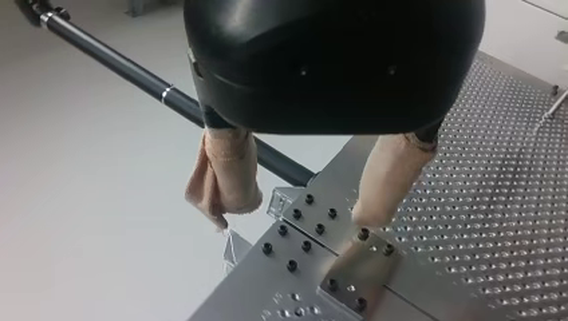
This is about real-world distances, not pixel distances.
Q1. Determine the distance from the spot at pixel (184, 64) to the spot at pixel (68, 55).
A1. 47 cm

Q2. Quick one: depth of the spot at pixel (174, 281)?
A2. 113 cm

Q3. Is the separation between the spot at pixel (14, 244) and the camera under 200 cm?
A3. Yes

